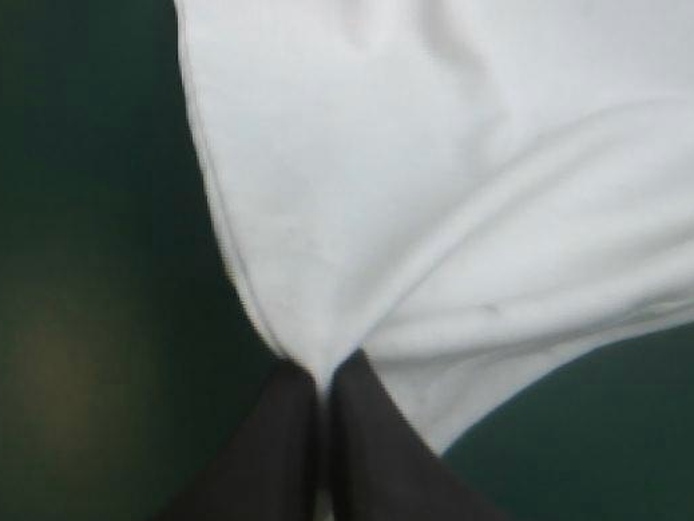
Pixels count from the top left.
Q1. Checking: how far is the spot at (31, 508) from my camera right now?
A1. The camera's distance to the spot at (31, 508) comes out to 254 millimeters.

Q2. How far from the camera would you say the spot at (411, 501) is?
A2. The distance between the lens and the spot at (411, 501) is 73 millimeters.

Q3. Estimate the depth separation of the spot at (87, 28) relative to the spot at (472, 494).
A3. The camera's distance to the spot at (87, 28) is greater than its distance to the spot at (472, 494) by 172 millimeters.

